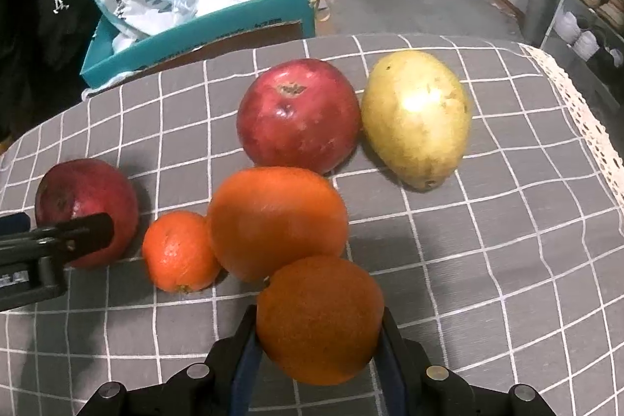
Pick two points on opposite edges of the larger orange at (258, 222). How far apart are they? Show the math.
Physical size ≈ 5.9 cm
Endpoints: (210, 237), (340, 198)
Size in pixels = sqrt((340 - 210)^2 + (237 - 198)^2) = 136 px
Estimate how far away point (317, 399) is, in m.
0.141
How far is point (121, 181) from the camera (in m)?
0.157
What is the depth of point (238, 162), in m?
0.193
